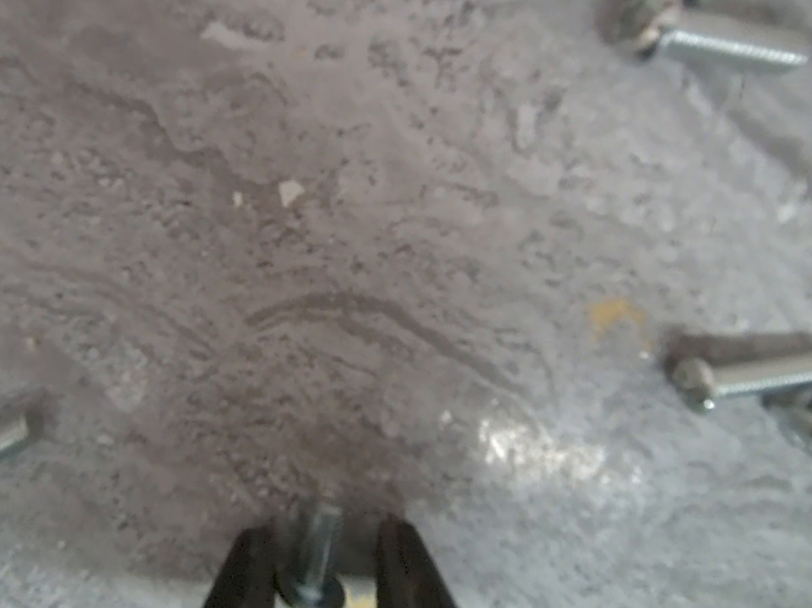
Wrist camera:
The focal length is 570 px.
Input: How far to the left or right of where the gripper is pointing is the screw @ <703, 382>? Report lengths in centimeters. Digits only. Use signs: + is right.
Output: 5.4
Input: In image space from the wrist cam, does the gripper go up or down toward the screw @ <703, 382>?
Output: up
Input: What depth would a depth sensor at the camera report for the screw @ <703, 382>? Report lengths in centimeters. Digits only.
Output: 8.2
